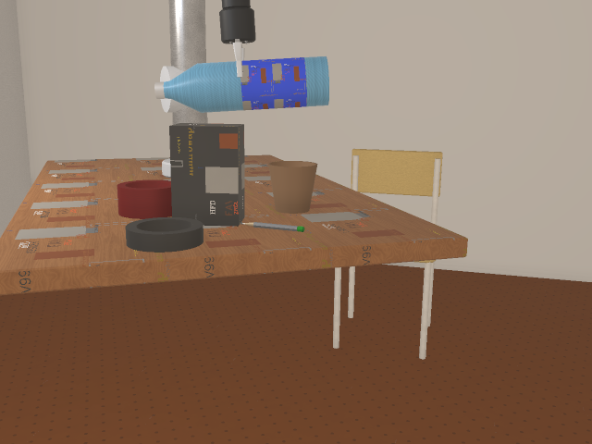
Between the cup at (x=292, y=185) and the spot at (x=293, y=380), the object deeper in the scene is the spot at (x=293, y=380).
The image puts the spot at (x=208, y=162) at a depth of 0.92 m.
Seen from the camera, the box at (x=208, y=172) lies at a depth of 0.93 m.
